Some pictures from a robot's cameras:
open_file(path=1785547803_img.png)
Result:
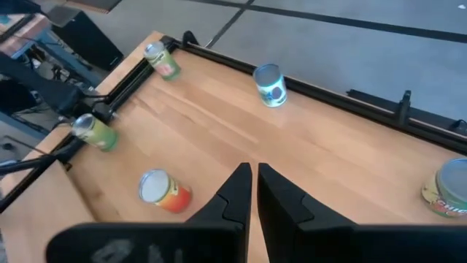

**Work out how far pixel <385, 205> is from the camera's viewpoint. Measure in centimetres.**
39.4 cm

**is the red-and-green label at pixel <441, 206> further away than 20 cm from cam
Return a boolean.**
true

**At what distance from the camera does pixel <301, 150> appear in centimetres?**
49.0 cm

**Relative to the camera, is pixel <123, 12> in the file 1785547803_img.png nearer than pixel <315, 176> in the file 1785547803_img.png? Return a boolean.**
false

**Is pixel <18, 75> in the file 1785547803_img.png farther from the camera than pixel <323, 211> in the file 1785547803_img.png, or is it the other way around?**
pixel <18, 75> in the file 1785547803_img.png

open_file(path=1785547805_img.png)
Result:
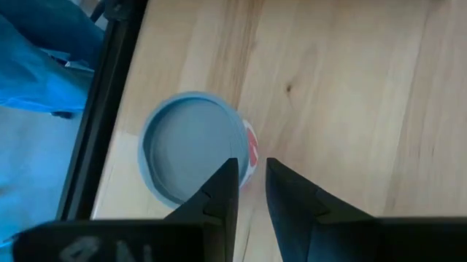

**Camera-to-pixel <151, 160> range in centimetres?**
12.9 cm

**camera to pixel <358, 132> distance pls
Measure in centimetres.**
13.3 cm

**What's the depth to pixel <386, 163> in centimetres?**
12.8 cm

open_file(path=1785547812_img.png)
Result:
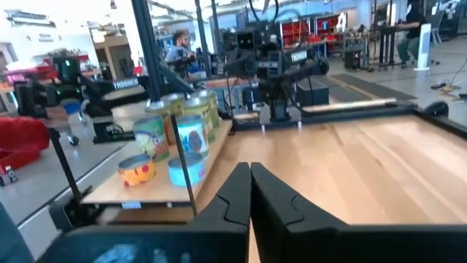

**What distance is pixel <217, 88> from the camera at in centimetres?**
208.4 cm

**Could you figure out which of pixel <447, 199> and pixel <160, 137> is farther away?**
pixel <160, 137>

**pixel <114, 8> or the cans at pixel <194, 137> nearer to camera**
the cans at pixel <194, 137>

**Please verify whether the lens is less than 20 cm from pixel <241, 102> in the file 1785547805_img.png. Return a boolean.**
true

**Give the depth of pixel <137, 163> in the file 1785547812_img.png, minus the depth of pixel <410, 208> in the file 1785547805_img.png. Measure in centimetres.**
32.5 cm

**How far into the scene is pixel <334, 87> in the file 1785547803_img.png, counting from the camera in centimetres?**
153.7 cm

